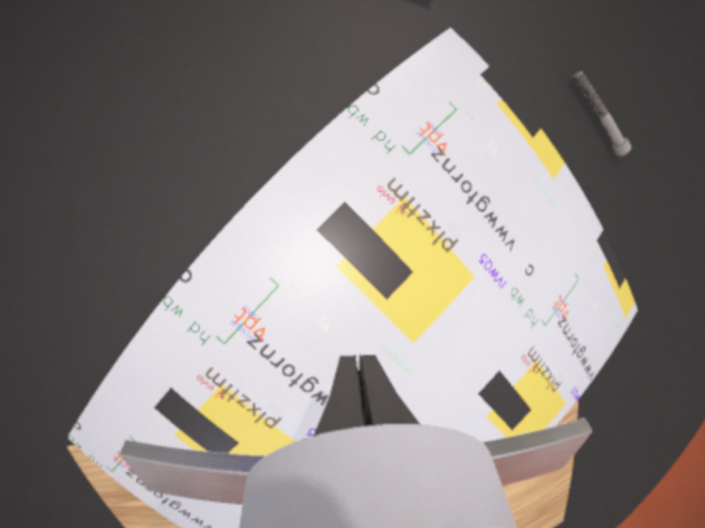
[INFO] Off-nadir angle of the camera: 10 deg
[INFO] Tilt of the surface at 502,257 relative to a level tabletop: 0 deg
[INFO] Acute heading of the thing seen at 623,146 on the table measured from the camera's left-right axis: 47 deg
